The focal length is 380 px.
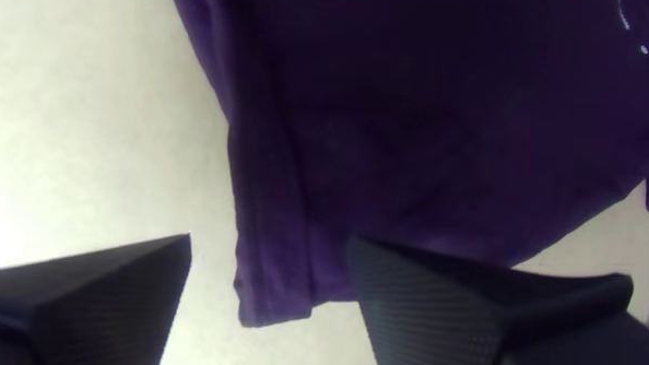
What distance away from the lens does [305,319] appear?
159mm

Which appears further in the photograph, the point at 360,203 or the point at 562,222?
the point at 562,222

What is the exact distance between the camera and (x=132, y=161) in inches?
5.54

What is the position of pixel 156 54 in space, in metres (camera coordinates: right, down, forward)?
(-0.072, -0.056, 0.145)

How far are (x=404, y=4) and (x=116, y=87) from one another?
0.462 feet

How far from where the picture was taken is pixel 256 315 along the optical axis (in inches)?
5.93

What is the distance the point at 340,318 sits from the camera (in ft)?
0.536

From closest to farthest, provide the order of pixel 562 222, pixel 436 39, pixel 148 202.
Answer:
pixel 148 202 → pixel 436 39 → pixel 562 222

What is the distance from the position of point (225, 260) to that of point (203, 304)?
0.021m

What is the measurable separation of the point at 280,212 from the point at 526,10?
18.9 centimetres

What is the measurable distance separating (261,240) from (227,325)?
0.040 m

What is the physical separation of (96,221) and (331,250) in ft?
0.326

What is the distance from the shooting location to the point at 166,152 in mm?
145

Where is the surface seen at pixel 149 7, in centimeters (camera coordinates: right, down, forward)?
(-7.8, -8.0, 14.5)

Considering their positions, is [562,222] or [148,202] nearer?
[148,202]

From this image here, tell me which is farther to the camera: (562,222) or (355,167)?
(562,222)

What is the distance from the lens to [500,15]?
18.6 cm

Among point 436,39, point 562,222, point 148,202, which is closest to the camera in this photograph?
point 148,202

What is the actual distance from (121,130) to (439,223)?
14.9 centimetres

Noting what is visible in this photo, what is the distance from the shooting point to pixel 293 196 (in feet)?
0.494

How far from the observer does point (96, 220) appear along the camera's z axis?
13.5 centimetres

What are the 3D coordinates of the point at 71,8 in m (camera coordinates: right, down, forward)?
(-0.116, -0.081, 0.133)

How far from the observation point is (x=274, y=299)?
152mm
